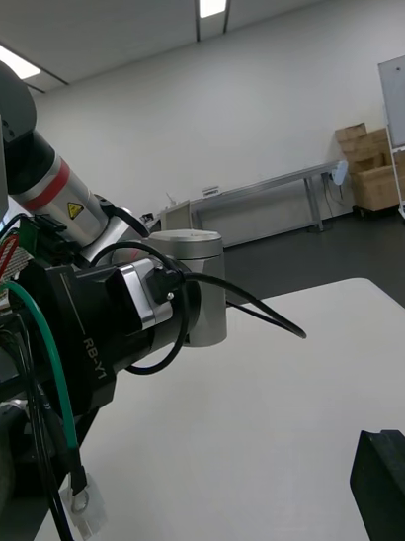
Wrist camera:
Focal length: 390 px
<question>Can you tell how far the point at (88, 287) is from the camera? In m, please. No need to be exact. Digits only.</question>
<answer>0.29</answer>
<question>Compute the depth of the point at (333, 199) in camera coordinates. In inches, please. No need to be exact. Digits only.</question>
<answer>214</answer>
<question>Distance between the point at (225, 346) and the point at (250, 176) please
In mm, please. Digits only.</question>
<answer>4697</answer>
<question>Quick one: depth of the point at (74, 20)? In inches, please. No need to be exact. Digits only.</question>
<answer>144</answer>
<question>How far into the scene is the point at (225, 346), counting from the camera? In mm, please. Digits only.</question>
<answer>1011</answer>
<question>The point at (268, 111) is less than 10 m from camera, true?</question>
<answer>yep</answer>
